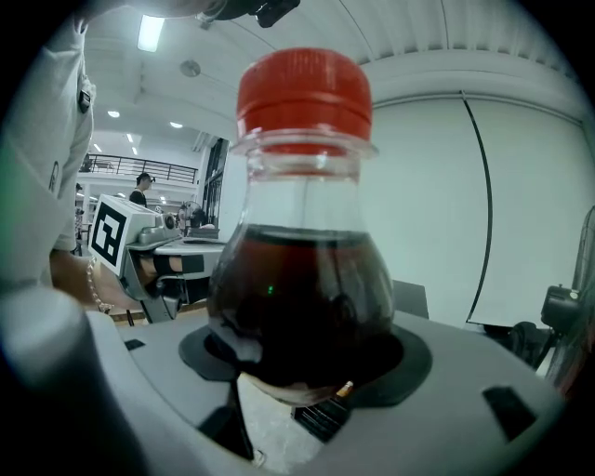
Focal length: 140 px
From the camera's point of view, which is nearer: the spot at (x=369, y=199) or the spot at (x=215, y=216)?
Answer: The spot at (x=369, y=199)
Can you tell me whether the spot at (x=191, y=150) or the spot at (x=416, y=222) is closer to the camera?
Answer: The spot at (x=416, y=222)
How far does the camera sit from the spot at (x=400, y=178)? Round it.
Answer: 94 cm
What distance separates the spot at (x=401, y=292) from the camera? Round it.
Answer: 43 cm
Distance of the spot at (x=185, y=144) from the lens? Round it.
Answer: 483 cm
